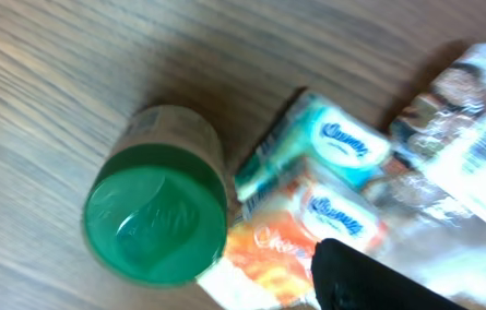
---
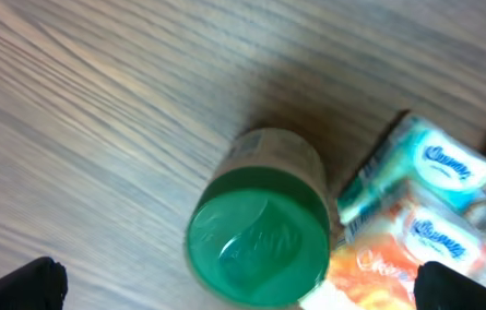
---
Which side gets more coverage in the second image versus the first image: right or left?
left
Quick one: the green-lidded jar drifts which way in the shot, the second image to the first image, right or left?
left
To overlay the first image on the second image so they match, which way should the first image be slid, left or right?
right
